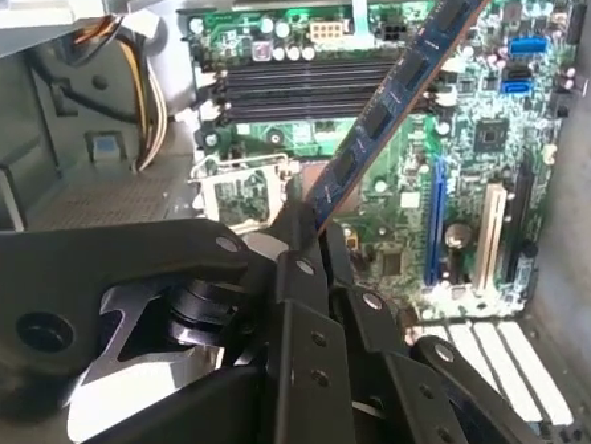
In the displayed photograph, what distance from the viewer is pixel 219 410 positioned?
2.94 inches

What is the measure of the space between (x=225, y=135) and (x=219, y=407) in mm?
296

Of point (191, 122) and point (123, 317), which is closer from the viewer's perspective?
point (123, 317)

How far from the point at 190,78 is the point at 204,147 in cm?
4.6

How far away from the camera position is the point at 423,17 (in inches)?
12.82

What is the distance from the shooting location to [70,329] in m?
0.07

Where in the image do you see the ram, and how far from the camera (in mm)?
[403,92], 144 mm

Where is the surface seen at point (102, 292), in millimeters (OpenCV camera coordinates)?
(-30, 11, 80)

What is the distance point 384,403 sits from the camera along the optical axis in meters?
0.09

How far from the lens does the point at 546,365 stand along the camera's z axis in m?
0.38

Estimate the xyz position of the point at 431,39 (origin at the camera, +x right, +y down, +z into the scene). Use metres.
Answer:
(0.036, -0.049, 0.143)

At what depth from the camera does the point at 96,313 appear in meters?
0.08

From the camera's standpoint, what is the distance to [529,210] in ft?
1.26

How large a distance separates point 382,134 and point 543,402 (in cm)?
28.9

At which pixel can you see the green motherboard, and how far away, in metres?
(476, 131), 0.357 metres

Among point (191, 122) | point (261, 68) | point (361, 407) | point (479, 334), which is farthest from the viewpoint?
point (479, 334)

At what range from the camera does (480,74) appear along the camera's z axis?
34.2cm

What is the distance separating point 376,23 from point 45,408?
308mm

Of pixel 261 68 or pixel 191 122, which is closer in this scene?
pixel 261 68
